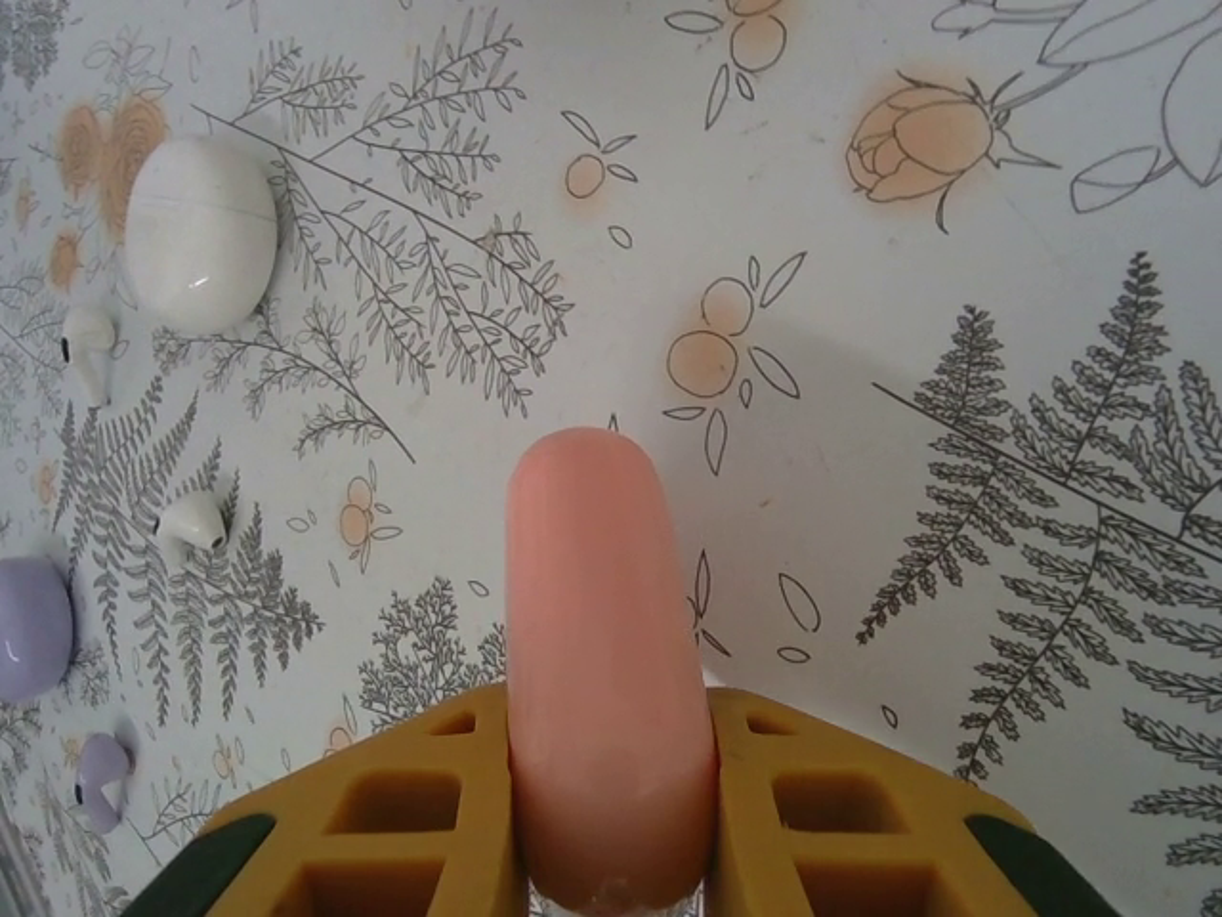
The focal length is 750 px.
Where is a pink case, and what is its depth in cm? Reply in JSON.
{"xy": [596, 593], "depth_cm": 7.9}
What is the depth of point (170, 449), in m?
0.223
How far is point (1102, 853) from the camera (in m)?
0.094
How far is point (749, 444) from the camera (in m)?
0.120
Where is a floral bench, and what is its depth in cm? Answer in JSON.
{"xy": [995, 287], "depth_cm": 10.0}
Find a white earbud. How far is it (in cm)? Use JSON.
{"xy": [90, 352], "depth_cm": 23.9}
